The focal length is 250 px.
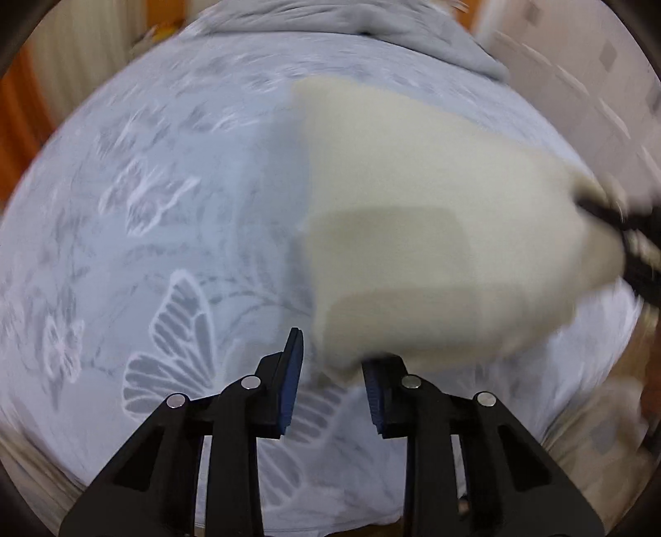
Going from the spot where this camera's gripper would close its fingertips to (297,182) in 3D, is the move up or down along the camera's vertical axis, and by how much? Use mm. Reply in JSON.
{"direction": "up", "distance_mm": 113}

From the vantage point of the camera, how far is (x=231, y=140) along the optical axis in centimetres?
23.6

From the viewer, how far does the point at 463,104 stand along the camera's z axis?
43.5cm

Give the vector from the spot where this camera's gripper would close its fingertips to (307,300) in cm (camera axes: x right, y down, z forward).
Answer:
(-1.4, -1.5, 3.6)

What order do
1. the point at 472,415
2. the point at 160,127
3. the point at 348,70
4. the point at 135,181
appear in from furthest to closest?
the point at 348,70, the point at 160,127, the point at 135,181, the point at 472,415

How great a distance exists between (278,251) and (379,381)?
0.12 metres

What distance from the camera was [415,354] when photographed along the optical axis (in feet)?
0.34

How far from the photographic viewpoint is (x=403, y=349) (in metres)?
0.10

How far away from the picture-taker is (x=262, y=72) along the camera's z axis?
0.35 meters

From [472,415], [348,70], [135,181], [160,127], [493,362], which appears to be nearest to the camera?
[472,415]

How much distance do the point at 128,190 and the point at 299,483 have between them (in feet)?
0.93

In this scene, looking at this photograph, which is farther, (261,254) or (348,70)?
(348,70)

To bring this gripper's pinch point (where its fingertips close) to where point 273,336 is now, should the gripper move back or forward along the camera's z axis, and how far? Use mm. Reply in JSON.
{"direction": "forward", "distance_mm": 22}

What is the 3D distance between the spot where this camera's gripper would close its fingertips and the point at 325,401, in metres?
0.04

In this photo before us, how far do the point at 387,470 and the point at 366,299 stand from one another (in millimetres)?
117

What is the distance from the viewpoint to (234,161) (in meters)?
0.22

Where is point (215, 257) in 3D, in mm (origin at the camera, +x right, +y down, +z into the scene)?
(-82, -10, 170)

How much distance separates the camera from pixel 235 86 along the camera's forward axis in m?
0.31

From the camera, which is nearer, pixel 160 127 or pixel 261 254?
pixel 261 254

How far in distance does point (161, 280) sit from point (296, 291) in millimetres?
99

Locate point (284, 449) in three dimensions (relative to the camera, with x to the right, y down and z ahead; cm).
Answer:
(-2.7, 10.3, 12.1)

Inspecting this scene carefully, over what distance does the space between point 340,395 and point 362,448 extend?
0.04 meters

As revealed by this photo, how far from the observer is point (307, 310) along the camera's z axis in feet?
0.54

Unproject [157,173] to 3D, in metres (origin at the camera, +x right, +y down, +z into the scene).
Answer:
(-0.174, -0.098, 0.202)

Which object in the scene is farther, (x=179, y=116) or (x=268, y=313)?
(x=179, y=116)

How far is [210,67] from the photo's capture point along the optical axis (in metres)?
0.36

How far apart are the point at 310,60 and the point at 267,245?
503 mm
